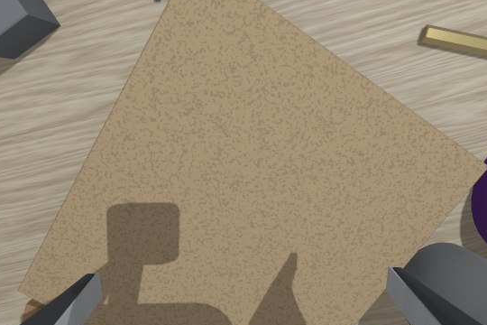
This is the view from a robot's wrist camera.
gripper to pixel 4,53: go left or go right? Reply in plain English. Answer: I'd say left.
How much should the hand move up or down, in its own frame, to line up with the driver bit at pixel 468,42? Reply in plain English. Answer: Offset is 0.088 metres up.
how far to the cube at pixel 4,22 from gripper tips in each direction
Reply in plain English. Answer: Move the gripper 0.120 metres to the left, 0.094 metres up and 0.100 metres forward.
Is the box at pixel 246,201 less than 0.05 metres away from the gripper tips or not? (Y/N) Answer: N
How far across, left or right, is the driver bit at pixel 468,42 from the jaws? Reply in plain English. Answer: Close to 0.130 metres to the right.
